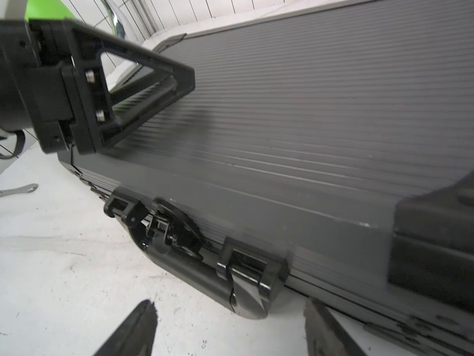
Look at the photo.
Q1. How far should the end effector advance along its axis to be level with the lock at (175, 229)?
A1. 5.4 centimetres

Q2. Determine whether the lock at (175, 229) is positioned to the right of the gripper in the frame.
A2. No

